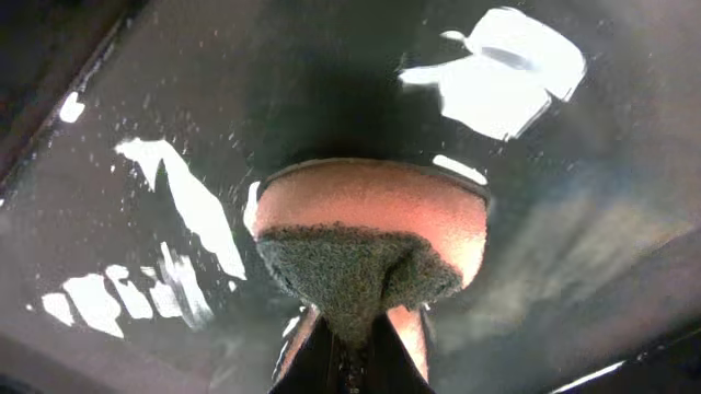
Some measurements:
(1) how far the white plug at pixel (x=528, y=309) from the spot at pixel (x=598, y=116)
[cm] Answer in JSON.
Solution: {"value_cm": null}
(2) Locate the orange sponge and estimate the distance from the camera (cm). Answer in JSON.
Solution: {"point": [366, 245], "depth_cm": 7.7}
